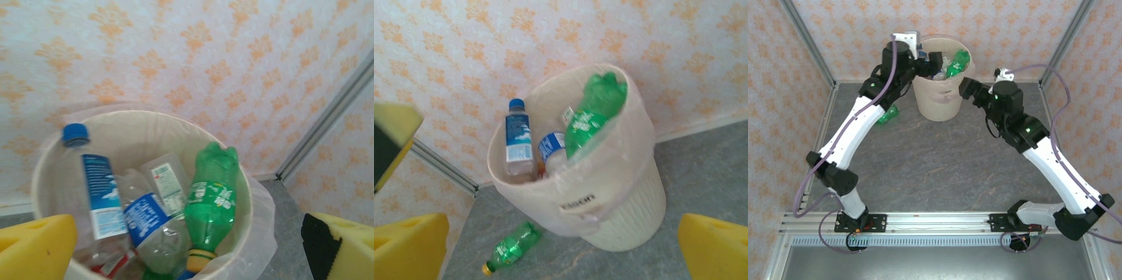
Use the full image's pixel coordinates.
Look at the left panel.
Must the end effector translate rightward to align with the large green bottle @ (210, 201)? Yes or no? yes
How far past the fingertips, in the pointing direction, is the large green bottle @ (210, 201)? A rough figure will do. 0.14 m
